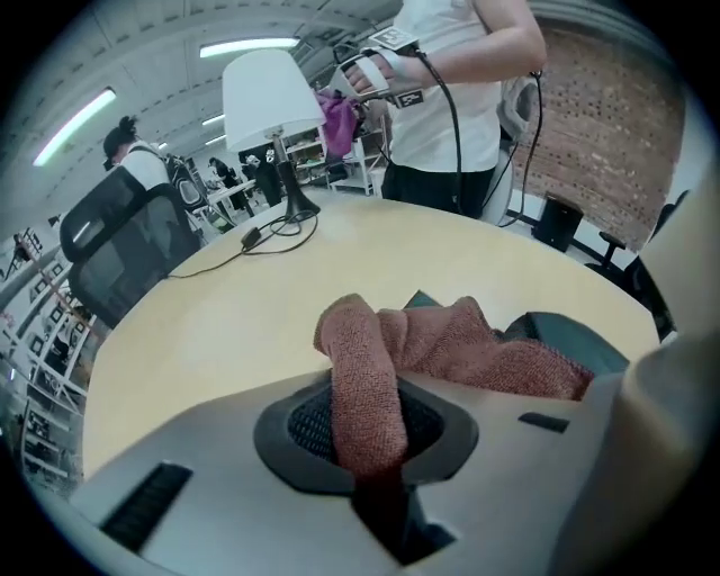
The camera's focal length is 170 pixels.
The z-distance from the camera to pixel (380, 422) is 0.066 metres.
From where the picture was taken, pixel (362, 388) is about 0.076 metres away.
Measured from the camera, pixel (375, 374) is 0.079 metres away.
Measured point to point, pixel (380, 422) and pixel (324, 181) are 2.885 metres apart.
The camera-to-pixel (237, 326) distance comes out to 0.179 metres.
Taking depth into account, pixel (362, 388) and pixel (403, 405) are 0.022 metres apart.
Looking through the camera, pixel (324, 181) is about 2.356 metres away.
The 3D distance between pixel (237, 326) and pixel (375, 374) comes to 0.186 metres.
